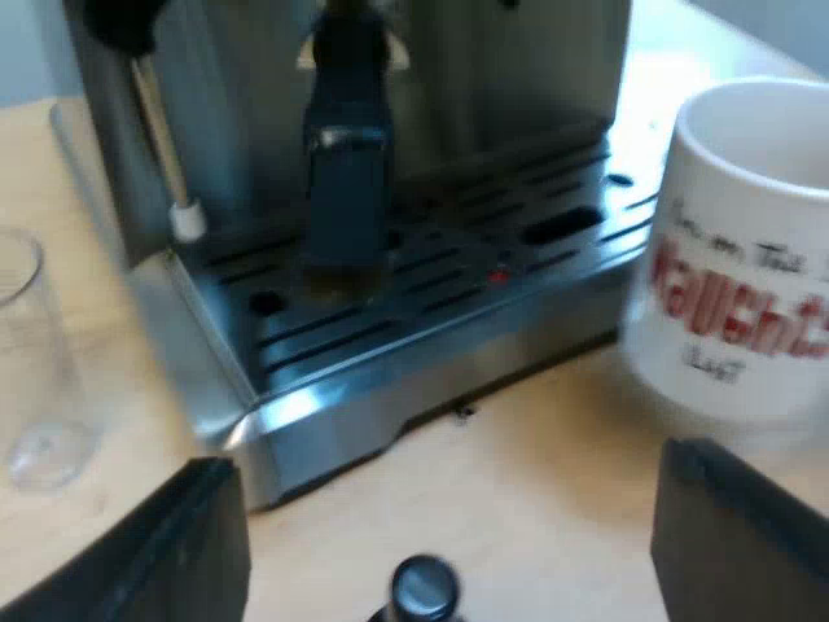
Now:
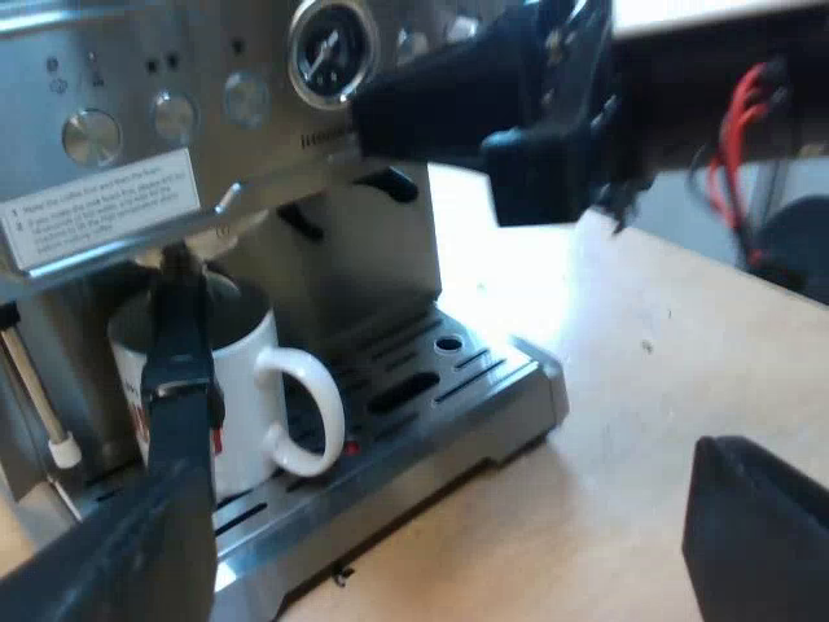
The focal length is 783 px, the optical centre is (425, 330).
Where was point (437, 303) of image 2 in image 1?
[608, 133]
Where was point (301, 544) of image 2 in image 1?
[430, 370]
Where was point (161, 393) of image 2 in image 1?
[328, 139]
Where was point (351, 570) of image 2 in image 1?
[473, 410]
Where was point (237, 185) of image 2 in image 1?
out of view
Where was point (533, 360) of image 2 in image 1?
hidden
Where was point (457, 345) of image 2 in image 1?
[630, 183]
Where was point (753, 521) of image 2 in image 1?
on the gripper
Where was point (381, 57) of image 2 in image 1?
out of view
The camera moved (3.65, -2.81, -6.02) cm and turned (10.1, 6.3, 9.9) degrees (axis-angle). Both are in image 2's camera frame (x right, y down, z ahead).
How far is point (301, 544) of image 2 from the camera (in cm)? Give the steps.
Same point in image 1: (430, 370)
Lens distortion: small
Without the rotation = (430, 370) rotated by (-10.1, -6.3, -9.9) degrees = (362, 517)
Shift in x = 362 - 301 = 61 px
Pixels from centre = 362 - 425 = -63 px
Depth = (focal length × move right - pixels from centre × move ahead) / shift = (783 × 3.65 - (-63) × (-6.02)) / 61 = (2857.95 - 379.26) / 61 = 2478.69 / 61 = 40.6 cm
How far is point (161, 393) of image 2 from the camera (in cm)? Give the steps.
Same point in image 1: (328, 139)
Lens distortion: small
Without the rotation = (328, 139) rotated by (-10.1, -6.3, -9.9) degrees = (223, 304)
Shift in y = 304 - 393 = -89 px
Pixels from centre = 304 - 330 = -26 px
Depth = (focal length × move down - pixels from centre × move ahead) / shift = (783 × (-2.81) - (-26) × (-6.02)) / (-89) = (-2200.23 - 156.52) / (-89) = -2356.75 / (-89) = 26.5 cm
